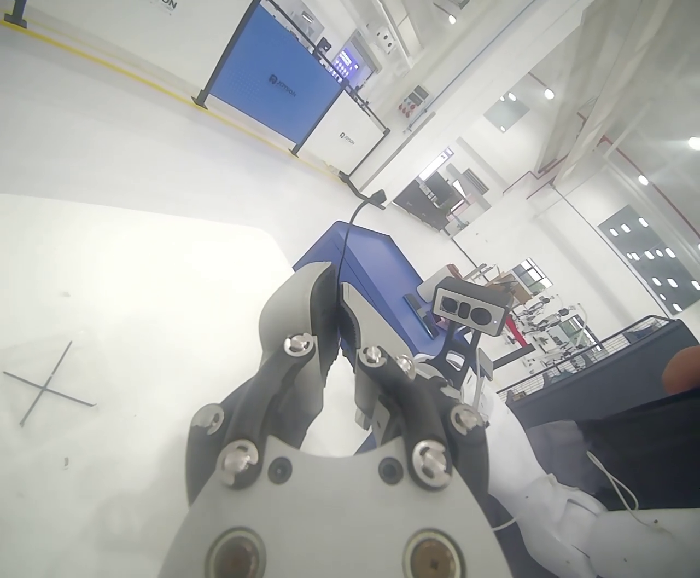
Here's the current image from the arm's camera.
**Question:** Distance of pixel (69, 467) from the lens?
**Answer:** 0.24 metres from the camera.

**Question:** Need to know if pixel (150, 506) is further from the camera than pixel (208, 91). Write 1 for yes and 0 for no.
**Answer:** 0

**Question:** Estimate depth: pixel (79, 38).
**Answer:** Roughly 1.68 metres.

**Question:** Quick one: pixel (587, 518) or pixel (127, 131), which is farther out from the camera?
**Answer:** Pixel (127, 131) is the more distant one.

**Question:** please estimate depth for pixel (121, 79)
**Answer:** 1.86 metres or so.

